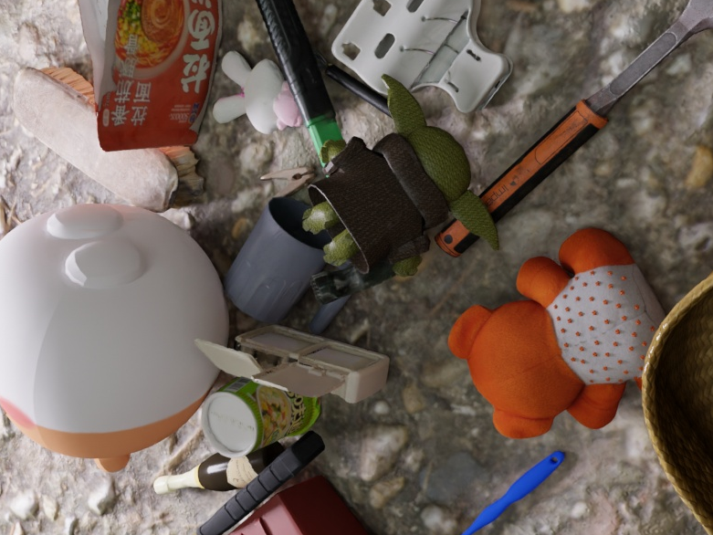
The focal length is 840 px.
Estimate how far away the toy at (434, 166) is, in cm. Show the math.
Opposite edges: (395, 79), (396, 275)
True size parallel to the image plane ≈ 17.2 cm
Size in pixels = √((396 - 395)² + (275 - 79)²) = 196 px
Depth = focal length × true size / size in pixels = 840 × 17.2 / 196 = 73.7 cm
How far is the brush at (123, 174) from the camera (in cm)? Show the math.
Opposite edges: (16, 76), (198, 198)
True size parallel to the image plane ≈ 25.1 cm
Size in pixels = √((198 - 16)² + (198 - 76)²) = 219 px
Depth = focal length × true size / size in pixels = 840 × 25.1 / 219 = 96.3 cm
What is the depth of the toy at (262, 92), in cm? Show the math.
Opposite edges: (212, 110), (300, 110)
True size parallel to the image plane ≈ 9.0 cm
Size in pixels = 300 - 212 = 88 px
Depth = focal length × true size / size in pixels = 840 × 9.0 / 88 = 85.9 cm
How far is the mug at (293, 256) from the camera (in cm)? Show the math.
Opposite edges: (310, 205), (246, 314)
True size parallel to the image plane ≈ 13.0 cm
Size in pixels = √((310 - 246)² + (314 - 205)²) = 126 px
Depth = focal length × true size / size in pixels = 840 × 13.0 / 126 = 86.7 cm
